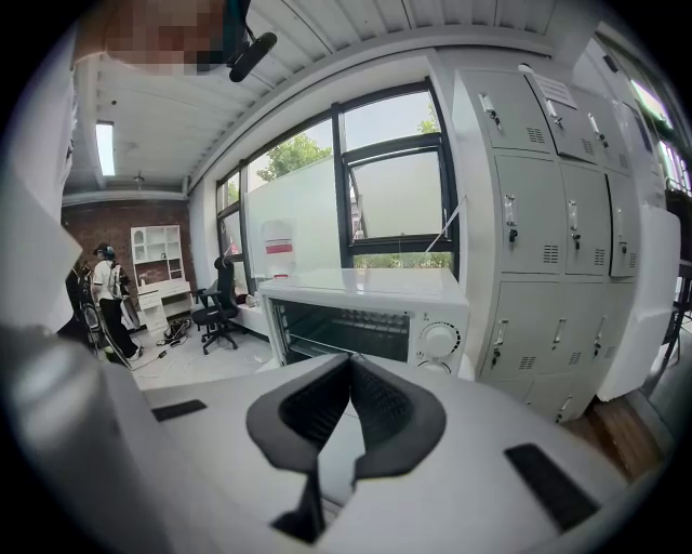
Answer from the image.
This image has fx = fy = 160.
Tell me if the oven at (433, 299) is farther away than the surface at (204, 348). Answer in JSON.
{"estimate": false}
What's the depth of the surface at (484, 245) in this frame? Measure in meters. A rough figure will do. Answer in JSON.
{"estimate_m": 0.54}
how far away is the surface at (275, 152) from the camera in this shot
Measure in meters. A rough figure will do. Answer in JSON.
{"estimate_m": 1.83}
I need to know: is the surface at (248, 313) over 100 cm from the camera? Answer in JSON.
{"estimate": true}
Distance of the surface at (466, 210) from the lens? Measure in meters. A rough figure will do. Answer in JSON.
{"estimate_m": 0.79}
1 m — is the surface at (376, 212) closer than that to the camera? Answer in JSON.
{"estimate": false}
